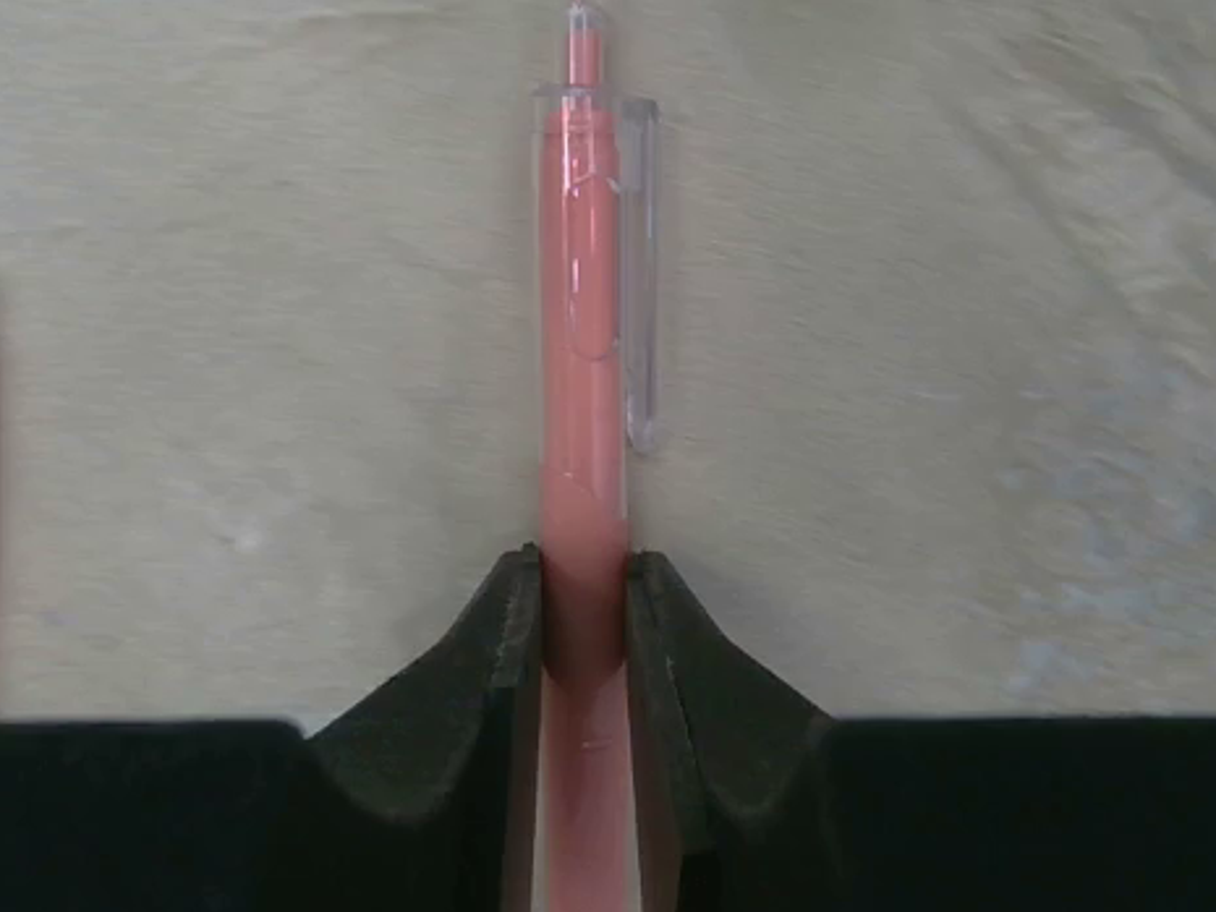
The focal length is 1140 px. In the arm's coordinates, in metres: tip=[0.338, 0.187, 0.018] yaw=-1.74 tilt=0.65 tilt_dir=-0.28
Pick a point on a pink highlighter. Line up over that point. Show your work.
Pink highlighter: pixel (592, 129)
Spot straight below the gripper: (587, 546)
Gap right in the picture ≈ 0.001 m
Gap up in the picture ≈ 0.054 m
Picture right, in the arm's axes = (cos(yaw), sin(yaw)) = (cos(-1.74), sin(-1.74)) = (-0.168, -0.986)
Picture up, in the arm's axes = (-sin(yaw), cos(yaw)) = (0.986, -0.168)
Move = gap right * picture right + gap up * picture up = 0.001 * (-0.168, -0.986) + 0.054 * (0.986, -0.168) = (0.053, -0.010) m
Goal = tip + move = (0.338, 0.187) + (0.053, -0.010) = (0.391, 0.177) m
Length of the move = sqrt(0.053^2 + (-0.010)^2) = 0.054 m
Lined up before the move (within 0.02 m)? 0.054 >= 0.02, so no
